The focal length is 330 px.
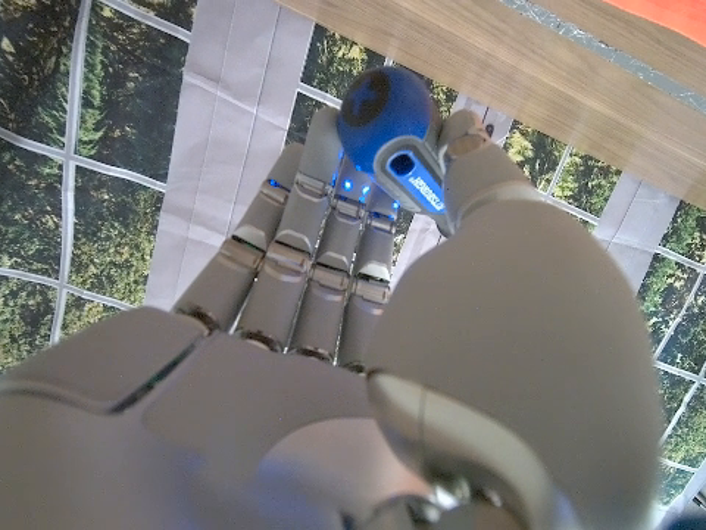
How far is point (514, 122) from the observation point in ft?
1.747

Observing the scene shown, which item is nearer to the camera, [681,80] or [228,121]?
[681,80]

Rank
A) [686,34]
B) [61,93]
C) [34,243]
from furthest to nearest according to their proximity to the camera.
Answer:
[34,243] → [61,93] → [686,34]

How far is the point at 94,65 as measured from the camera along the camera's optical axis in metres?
0.459

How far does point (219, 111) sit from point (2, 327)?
1.636ft

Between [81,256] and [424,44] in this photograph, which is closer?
[424,44]

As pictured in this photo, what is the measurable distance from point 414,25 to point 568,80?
0.555ft

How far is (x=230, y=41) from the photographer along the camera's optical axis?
472 mm

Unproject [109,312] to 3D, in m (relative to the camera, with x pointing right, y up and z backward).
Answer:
(-0.411, -0.076, -0.558)

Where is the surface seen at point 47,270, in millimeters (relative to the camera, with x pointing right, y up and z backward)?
(-490, -9, -534)

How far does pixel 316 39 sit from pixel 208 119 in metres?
0.193

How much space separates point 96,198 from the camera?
51.1 centimetres

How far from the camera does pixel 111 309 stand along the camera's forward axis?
0.558m

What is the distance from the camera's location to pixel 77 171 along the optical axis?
493 millimetres

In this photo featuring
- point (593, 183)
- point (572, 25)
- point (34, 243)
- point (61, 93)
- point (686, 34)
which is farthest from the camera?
point (593, 183)

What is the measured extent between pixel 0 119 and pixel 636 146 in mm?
875

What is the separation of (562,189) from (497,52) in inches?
12.77

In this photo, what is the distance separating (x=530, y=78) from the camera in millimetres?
369

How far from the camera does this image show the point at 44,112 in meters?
0.462

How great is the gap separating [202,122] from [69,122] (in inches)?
6.91

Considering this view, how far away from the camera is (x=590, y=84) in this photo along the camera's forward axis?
32.8 centimetres

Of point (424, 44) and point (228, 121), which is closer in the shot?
point (424, 44)

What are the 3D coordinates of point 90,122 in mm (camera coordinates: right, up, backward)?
(-372, 185, -478)
